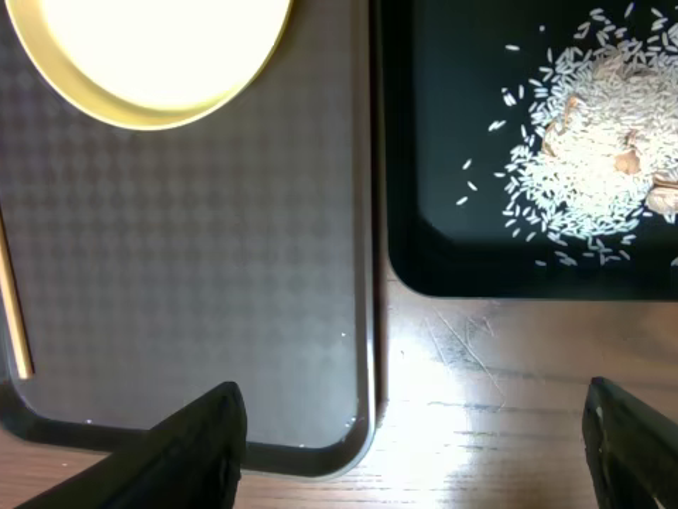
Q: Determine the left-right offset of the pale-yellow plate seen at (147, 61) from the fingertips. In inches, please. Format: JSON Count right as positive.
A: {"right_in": -6.3}
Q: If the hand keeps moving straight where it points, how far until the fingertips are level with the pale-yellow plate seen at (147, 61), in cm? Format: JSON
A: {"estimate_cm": 22.9}
